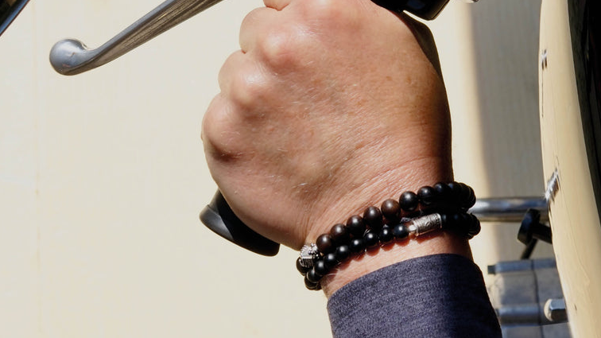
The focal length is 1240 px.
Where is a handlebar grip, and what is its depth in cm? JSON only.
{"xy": [234, 227], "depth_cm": 54.0}
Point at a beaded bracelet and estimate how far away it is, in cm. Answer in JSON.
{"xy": [391, 227], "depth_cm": 49.9}
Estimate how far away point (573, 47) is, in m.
0.520
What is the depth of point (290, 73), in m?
0.512
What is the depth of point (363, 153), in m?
0.508
